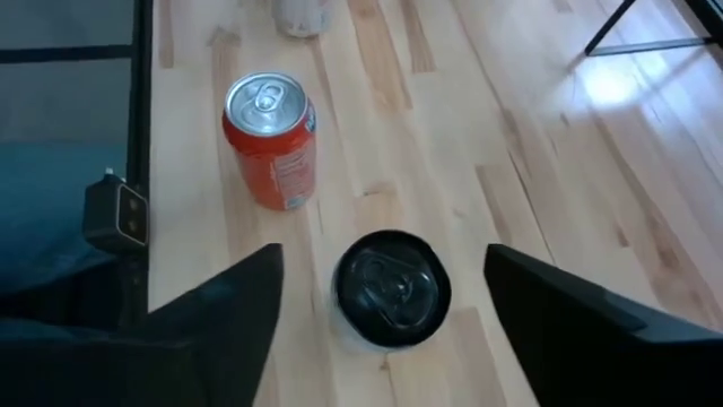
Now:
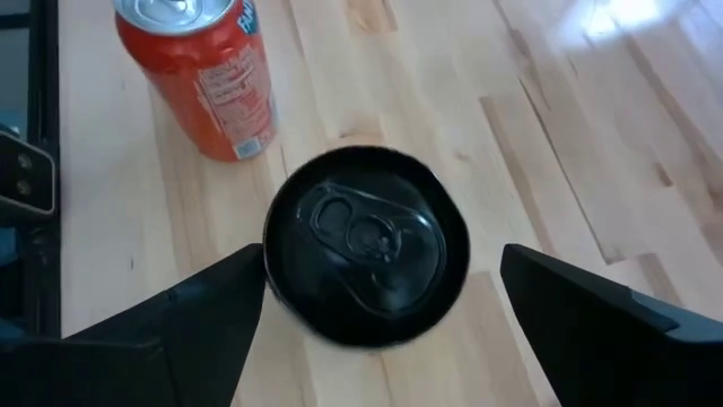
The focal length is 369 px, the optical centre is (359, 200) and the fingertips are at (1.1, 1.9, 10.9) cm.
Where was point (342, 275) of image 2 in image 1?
[377, 304]
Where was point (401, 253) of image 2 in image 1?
[412, 295]
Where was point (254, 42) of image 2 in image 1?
[312, 136]
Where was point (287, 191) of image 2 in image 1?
[347, 254]
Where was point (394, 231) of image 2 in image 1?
[408, 282]
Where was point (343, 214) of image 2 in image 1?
[379, 270]
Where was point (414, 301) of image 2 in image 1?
[418, 322]
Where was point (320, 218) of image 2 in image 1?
[365, 272]
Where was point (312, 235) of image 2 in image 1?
[360, 281]
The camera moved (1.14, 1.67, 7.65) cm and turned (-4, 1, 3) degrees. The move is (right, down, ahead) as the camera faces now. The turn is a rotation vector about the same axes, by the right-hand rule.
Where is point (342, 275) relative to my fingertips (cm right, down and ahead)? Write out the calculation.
Same point in image 1: (377, 304)
Lens distortion: small
With the camera's turn undone = (377, 304) rotated by (4, -1, -3) degrees = (375, 276)
Disparity in x = 375 - 342 = 33 px
Pixels from centre = 375 - 359 = 16 px
Depth = (focal length * move right - pixels from centre * move ahead) / disparity = (369 * 1.14 - 16 * 7.65) / 33 = (420.66 - 122.4) / 33 = 298.26 / 33 = 9.0 cm
Right of the camera = (x - centre x) * depth / focal length = (342 - 359) * 9.0 / 369 = -0.4 cm
Down from the camera = (y - centre y) * depth / focal length = (275 - 200) * 9.0 / 369 = 1.8 cm
From the fingertips = (right, down, depth) - fingertips = (-0.4, 1.8, 9.0) - (1.1, 1.9, 10.9) = (-1.5, -0.1, -1.9) cm
If I closed now, would that point be between the fingertips? yes
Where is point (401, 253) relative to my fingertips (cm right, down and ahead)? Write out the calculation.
Same point in image 1: (412, 295)
Lens distortion: small
With the camera's turn undone = (412, 295) rotated by (4, -1, -3) degrees = (409, 265)
Disparity in y = 265 - 253 = 12 px
Pixels from centre = 265 - 200 = 65 px
Depth = (focal length * move down - pixels from centre * move ahead) / disparity = (369 * 1.67 - 65 * 7.65) / 12 = (616.23 - 497.25) / 12 = 118.98 / 12 = 9.9 cm
Right of the camera = (x - centre x) * depth / focal length = (401 - 359) * 9.9 / 369 = 1.1 cm
Down from the camera = (y - centre y) * depth / focal length = (253 - 200) * 9.9 / 369 = 1.4 cm
From the fingertips = (right, down, depth) - fingertips = (1.1, 1.4, 9.9) - (1.1, 1.9, 10.9) = (0.0, -0.5, -1.0) cm
If I closed now, would that point be between the fingertips? yes
